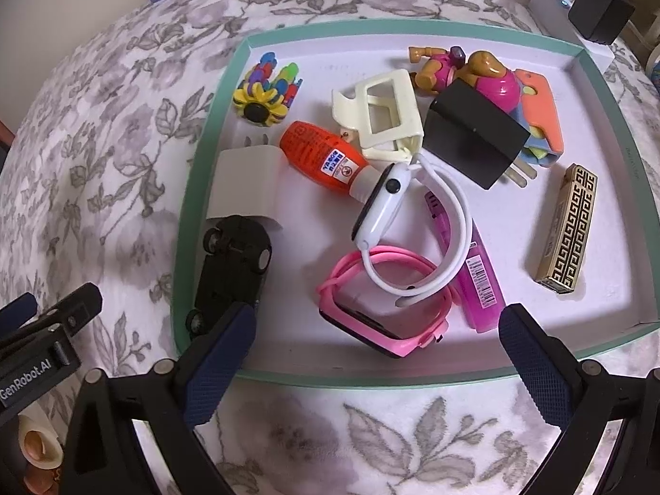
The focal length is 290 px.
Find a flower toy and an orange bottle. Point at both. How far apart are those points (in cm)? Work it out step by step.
Flower toy: pixel (267, 92), depth ≈ 15.7 cm
Orange bottle: pixel (321, 154), depth ≈ 15.2 cm
Offset in the image plane ≈ 5.6 cm
Depth offset = 15.7 − 15.2 = 0.5 cm
Distance = √(offset in the image plane² + depth offset²) = √(5.6² + 0.5²) = 5.6 cm
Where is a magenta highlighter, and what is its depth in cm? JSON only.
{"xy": [481, 288], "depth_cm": 13.6}
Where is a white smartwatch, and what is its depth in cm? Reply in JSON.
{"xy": [383, 207], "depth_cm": 11.0}
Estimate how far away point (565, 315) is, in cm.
13.8
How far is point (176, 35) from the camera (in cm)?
24.8
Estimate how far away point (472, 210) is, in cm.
16.1
